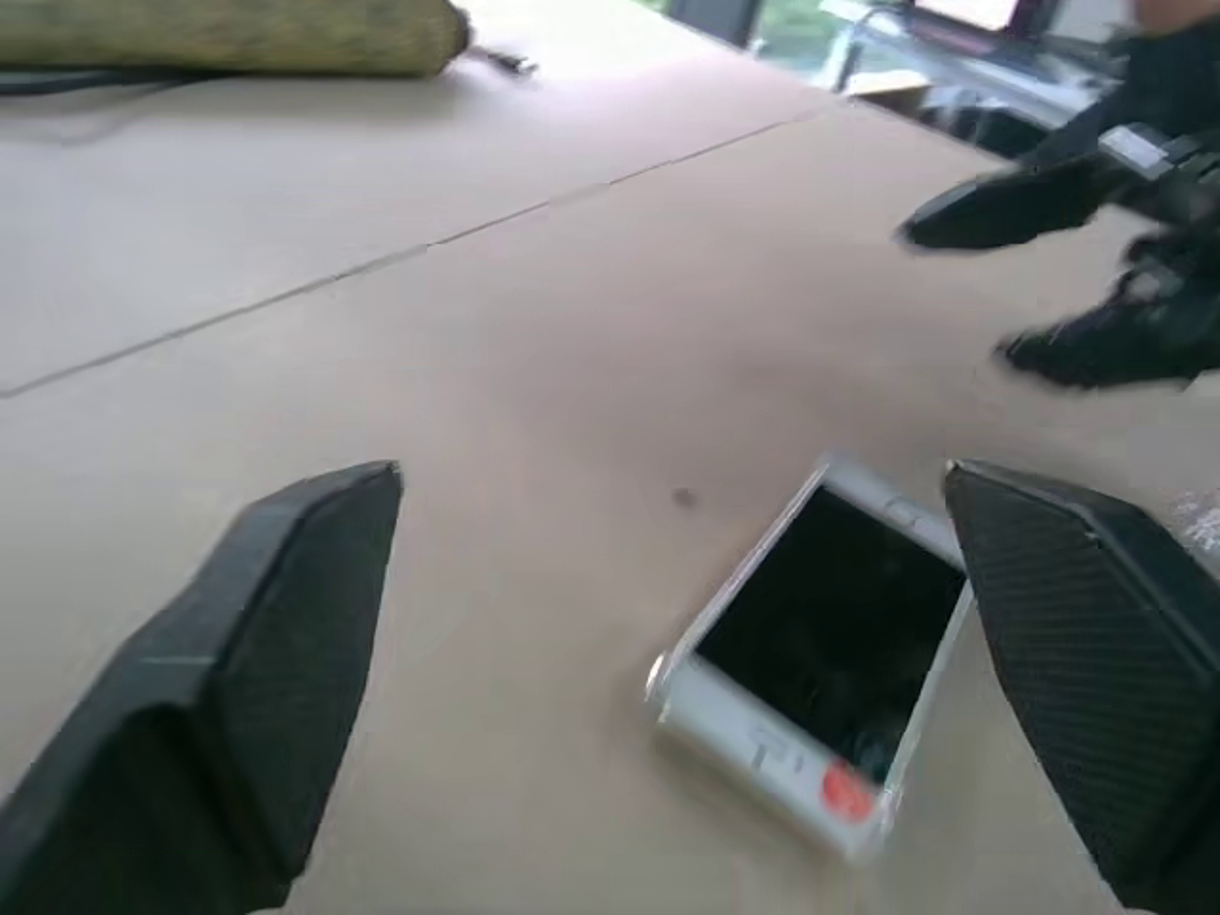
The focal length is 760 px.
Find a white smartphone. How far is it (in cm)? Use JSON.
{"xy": [803, 677], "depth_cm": 18.1}
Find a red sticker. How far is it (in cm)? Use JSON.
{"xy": [849, 799], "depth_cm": 16.1}
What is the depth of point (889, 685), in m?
0.185
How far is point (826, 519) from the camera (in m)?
0.227
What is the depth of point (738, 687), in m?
0.176
